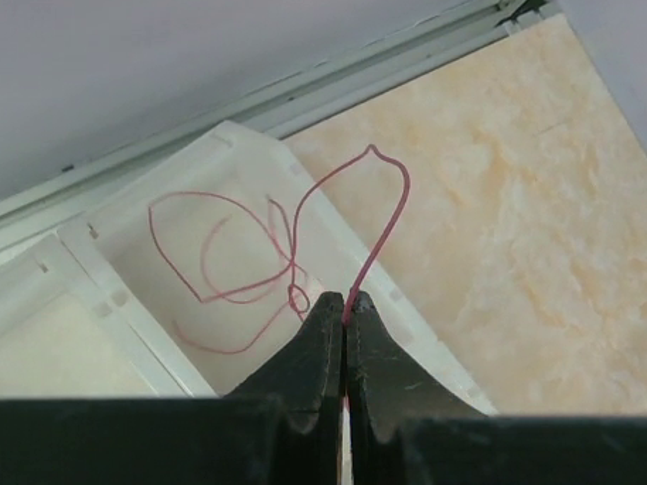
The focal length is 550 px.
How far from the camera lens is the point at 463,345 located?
0.40 m

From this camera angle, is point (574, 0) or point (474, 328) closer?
point (474, 328)

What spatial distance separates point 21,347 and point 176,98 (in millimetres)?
180

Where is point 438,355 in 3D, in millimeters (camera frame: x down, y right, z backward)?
(63, 64, -306)

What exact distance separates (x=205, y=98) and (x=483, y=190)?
0.726 feet

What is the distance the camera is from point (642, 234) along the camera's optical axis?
468 millimetres

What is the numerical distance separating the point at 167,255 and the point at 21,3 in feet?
0.56

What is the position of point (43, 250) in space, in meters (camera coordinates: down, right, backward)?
(0.004, -0.148, -0.295)

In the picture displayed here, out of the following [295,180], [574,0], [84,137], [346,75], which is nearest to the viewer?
[295,180]

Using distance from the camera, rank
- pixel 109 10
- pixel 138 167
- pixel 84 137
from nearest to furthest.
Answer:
1. pixel 109 10
2. pixel 84 137
3. pixel 138 167

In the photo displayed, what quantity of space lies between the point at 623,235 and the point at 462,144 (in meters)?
0.17

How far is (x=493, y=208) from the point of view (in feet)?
1.41

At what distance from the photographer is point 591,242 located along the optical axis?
0.45m

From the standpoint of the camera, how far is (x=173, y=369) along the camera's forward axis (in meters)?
0.27

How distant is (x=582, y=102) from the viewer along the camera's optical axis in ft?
1.57

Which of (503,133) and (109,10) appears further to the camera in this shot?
(503,133)

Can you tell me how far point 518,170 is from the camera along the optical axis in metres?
0.44

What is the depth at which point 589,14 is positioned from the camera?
1.579 feet

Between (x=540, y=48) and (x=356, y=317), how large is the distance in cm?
44.1

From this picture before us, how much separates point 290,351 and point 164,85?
0.29m

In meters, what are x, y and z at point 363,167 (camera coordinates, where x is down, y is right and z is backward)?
(-0.055, 0.029, -0.406)

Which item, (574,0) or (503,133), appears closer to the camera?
(503,133)

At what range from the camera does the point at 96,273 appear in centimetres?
27.1
